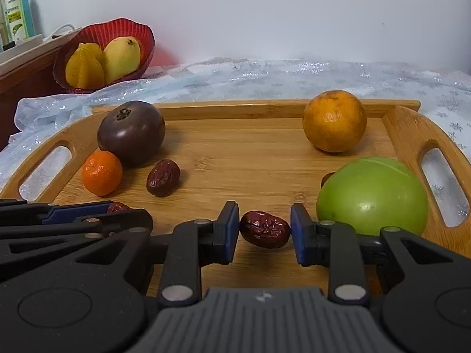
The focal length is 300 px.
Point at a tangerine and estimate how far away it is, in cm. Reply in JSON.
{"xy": [335, 119], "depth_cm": 21.8}
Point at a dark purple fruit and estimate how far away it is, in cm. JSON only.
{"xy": [132, 131], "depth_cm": 23.0}
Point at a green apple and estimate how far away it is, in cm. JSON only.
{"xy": [371, 194], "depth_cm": 12.8}
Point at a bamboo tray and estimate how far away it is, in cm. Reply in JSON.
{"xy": [247, 153], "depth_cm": 25.4}
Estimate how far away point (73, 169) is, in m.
0.245
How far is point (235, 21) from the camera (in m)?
0.593
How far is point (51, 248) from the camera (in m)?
0.077
